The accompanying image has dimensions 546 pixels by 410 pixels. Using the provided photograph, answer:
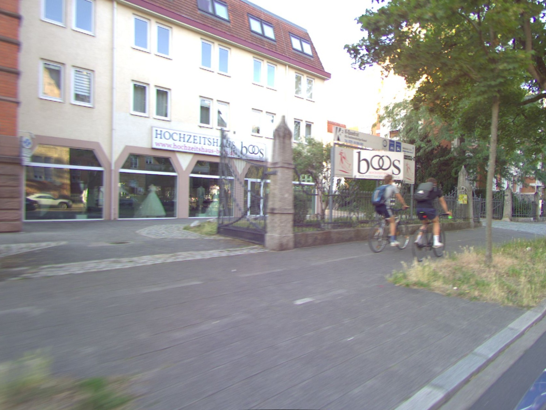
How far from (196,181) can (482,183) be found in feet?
77.2

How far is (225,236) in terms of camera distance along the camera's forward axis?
9704mm

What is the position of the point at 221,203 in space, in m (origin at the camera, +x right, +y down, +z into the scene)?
(-1.54, -0.05, 10.28)

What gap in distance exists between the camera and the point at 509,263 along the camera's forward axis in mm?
6313

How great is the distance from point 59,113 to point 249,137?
9.73m

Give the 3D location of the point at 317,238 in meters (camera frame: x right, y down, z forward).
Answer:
(1.18, 0.84, 8.90)

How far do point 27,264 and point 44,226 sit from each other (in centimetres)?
708

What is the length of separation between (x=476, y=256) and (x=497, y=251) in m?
1.07

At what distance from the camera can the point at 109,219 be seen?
1489 centimetres

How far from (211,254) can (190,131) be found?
12482 millimetres

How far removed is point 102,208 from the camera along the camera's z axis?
15643 mm

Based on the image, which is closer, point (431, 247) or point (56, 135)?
point (431, 247)

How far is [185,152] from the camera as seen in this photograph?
18.1m

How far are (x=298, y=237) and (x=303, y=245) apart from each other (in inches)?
10.0

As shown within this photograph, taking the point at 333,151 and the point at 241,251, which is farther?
the point at 333,151

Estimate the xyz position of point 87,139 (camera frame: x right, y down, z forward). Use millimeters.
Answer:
(-8184, -2768, 15154)

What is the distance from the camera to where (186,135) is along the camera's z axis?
58.7 ft

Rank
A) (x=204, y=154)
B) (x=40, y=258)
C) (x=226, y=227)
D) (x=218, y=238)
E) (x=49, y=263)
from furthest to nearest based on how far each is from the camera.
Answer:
(x=204, y=154) → (x=226, y=227) → (x=218, y=238) → (x=40, y=258) → (x=49, y=263)

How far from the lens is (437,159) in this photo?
25.9m

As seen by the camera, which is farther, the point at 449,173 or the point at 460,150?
the point at 449,173

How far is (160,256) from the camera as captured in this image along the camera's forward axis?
646 cm

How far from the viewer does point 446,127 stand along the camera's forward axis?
22922 millimetres

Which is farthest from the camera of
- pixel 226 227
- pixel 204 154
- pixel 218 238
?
pixel 204 154
